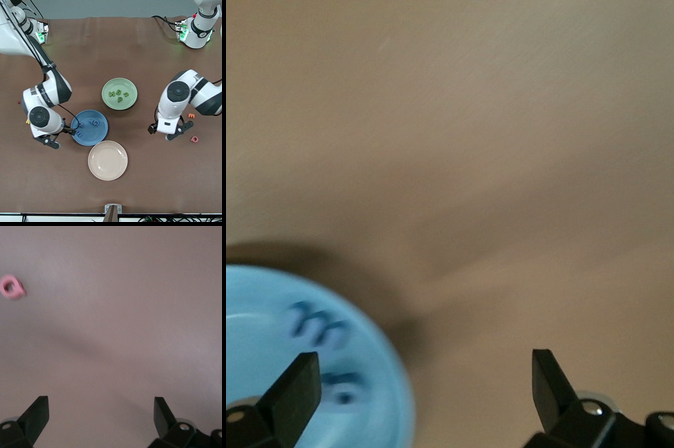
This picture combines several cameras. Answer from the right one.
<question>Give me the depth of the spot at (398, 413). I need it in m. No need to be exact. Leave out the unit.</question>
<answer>0.23</answer>
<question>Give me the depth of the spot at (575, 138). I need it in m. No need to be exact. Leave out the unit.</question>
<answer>0.22</answer>
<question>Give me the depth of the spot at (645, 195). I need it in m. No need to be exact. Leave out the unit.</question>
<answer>0.23</answer>
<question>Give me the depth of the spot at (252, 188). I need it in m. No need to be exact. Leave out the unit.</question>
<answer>0.21</answer>
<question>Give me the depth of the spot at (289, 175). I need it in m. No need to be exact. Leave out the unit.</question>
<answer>0.21</answer>
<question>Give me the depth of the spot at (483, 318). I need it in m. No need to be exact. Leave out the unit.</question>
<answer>0.24</answer>
